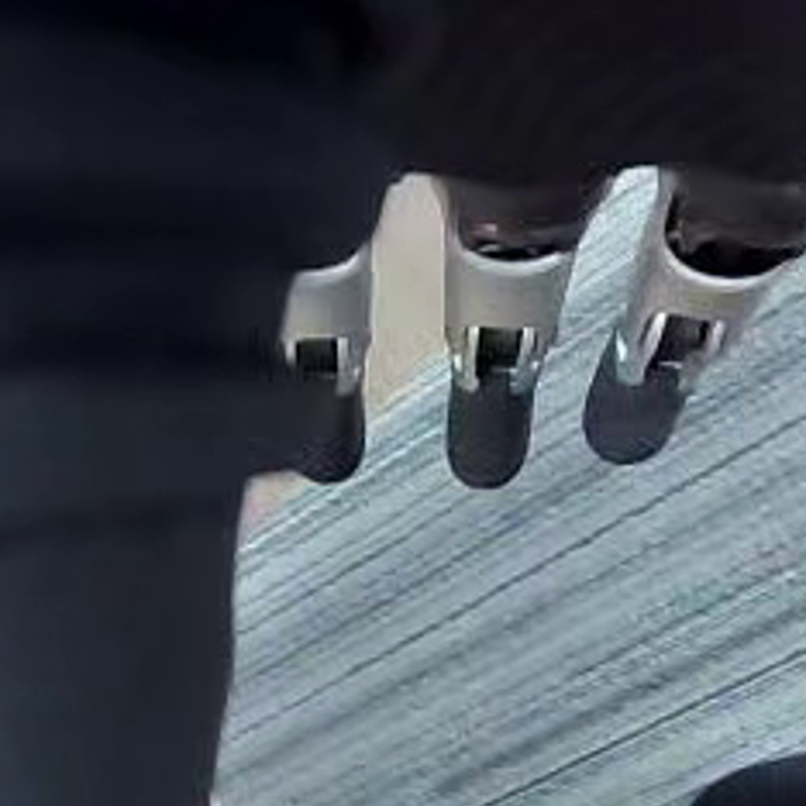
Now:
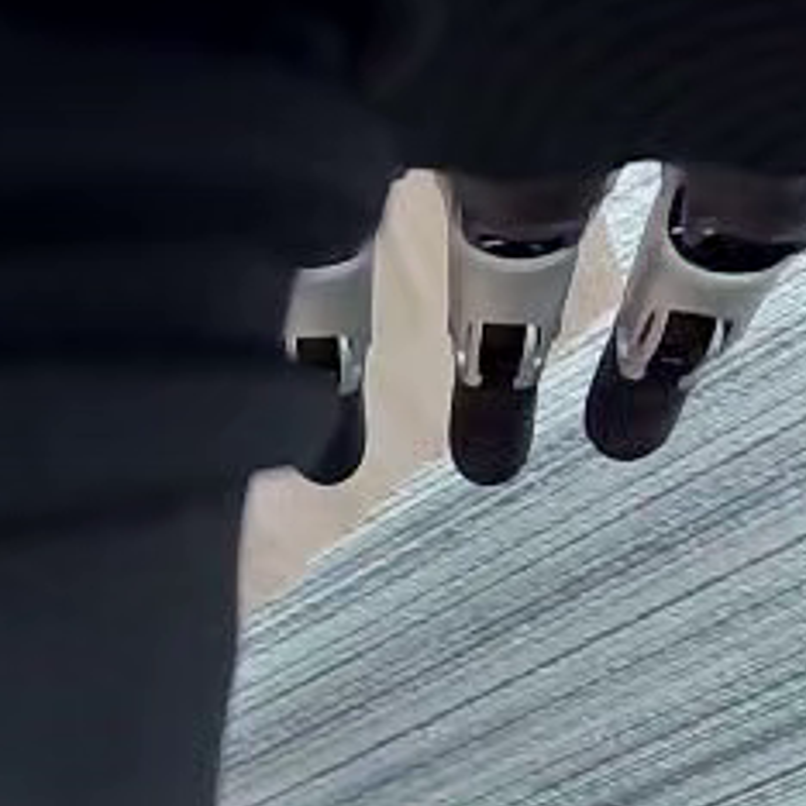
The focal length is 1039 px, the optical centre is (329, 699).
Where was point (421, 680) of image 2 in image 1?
[450, 571]
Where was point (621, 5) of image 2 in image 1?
on the gripper
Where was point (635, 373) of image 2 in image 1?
on the gripper
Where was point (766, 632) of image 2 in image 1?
[803, 498]
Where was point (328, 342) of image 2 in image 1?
on the gripper
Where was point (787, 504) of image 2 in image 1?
out of view
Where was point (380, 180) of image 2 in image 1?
on the gripper
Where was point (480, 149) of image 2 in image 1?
on the gripper
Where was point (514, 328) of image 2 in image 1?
on the gripper
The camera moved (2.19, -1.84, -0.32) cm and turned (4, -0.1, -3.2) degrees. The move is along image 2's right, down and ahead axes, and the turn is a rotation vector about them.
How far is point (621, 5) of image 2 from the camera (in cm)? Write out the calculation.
Match in image 1: it moves with the camera, so can't triangulate
Depth by eye ≈ 6.5 cm
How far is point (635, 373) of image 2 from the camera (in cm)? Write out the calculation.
Match in image 1: it moves with the camera, so can't triangulate
Depth by eye ≈ 16.3 cm
